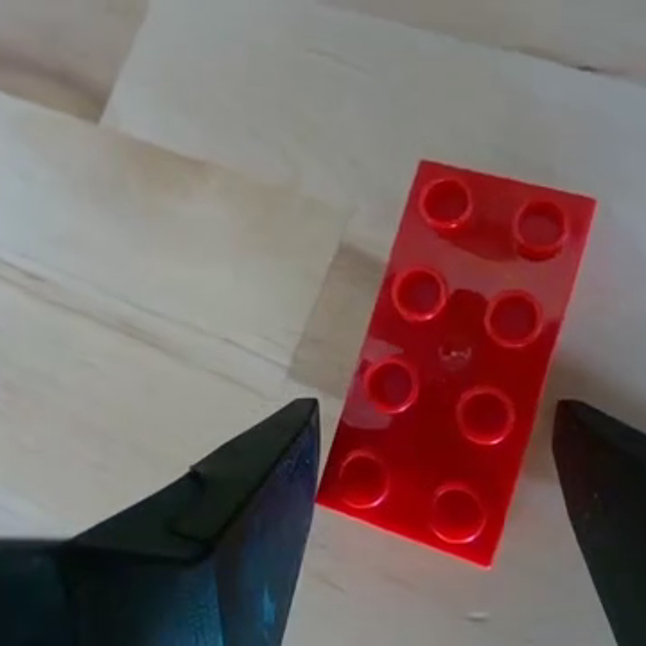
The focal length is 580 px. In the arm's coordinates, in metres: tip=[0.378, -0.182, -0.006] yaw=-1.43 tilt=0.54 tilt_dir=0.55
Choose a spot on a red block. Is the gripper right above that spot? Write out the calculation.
Red block: at (435, 427)
Spot straight below the gripper: (447, 429)
Gap right in the image ≈ 0.001 m
Gap up in the image ≈ 0.001 m
Image right, in the arm's axes = (cos(yaw), sin(yaw)) = (cos(-1.43), sin(-1.43)) = (0.140, -0.990)
Image up, in the arm's axes = (-sin(yaw), cos(yaw)) = (0.990, 0.140)
Move = gap right × image right + gap up × image up = 0.001 × (0.140, -0.990) + 0.001 × (0.990, 0.140) = (0.001, -0.001) m
New position = tip + move = (0.378, -0.182) + (0.001, -0.001) = (0.379, -0.183) m
Length of the move = √(0.001² + (-0.001)²) = 0.001 m
Lined up (within 0.02 m)? 0.001 < 0.02, so yes
